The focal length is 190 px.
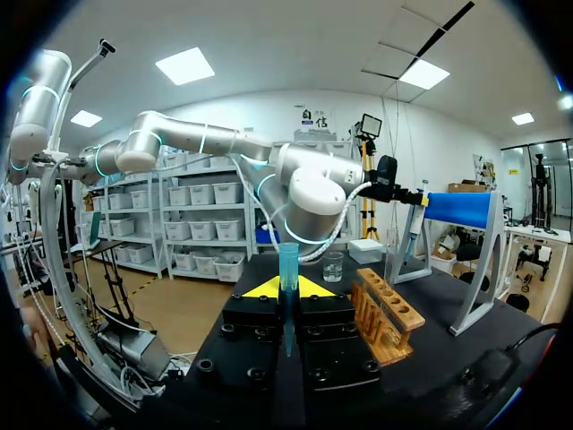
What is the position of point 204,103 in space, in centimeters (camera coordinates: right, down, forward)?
(-135.6, -167.2, 242.7)

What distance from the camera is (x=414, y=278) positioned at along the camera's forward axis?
18.57 inches

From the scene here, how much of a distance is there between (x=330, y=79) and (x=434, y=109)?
220.7 cm

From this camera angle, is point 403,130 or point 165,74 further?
point 403,130

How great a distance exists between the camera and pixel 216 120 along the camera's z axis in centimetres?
244.4

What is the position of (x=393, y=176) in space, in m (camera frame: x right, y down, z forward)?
(0.239, -0.075, 0.387)

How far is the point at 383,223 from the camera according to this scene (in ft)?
8.284

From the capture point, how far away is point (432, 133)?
2482 millimetres

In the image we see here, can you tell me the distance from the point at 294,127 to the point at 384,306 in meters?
2.542

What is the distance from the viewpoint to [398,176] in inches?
98.99

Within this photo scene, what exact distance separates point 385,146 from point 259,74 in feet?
6.780

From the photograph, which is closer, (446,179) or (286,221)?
(286,221)

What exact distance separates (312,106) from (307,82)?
0.368 m

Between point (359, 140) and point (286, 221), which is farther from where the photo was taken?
point (359, 140)

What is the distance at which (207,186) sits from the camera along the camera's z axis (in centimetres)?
201.5

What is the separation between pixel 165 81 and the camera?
168.3 centimetres

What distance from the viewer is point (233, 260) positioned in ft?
7.193

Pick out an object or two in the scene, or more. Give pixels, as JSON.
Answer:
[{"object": "test tube", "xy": [288, 262]}, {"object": "beaker", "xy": [333, 266]}]
